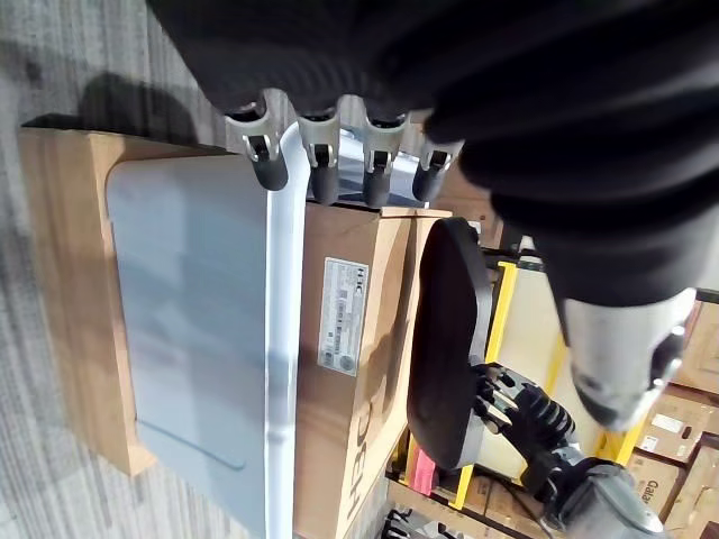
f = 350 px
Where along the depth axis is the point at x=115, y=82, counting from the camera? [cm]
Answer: approximately 49.2 cm
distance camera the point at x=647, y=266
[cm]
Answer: approximately 6.7 cm
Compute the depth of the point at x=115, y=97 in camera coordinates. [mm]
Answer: approximately 498 mm
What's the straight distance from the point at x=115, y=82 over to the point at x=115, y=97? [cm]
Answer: approximately 1.9 cm
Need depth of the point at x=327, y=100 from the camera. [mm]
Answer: approximately 88 mm
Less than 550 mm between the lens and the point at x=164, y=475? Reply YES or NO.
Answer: NO
